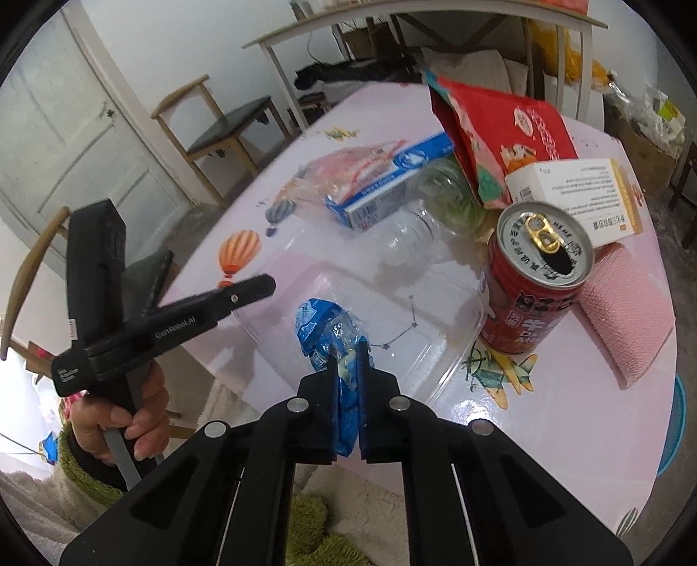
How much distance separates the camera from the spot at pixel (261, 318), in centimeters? 24.9 centimeters
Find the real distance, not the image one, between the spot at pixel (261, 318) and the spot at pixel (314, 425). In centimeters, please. 20.1 centimeters
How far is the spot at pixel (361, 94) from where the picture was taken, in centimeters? 53.3 centimeters
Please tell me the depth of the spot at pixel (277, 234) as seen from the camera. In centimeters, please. 30.9 centimeters
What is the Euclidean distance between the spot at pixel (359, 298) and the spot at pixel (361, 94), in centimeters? 57.3 centimeters
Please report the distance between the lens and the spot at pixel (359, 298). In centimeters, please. 23.0 centimeters
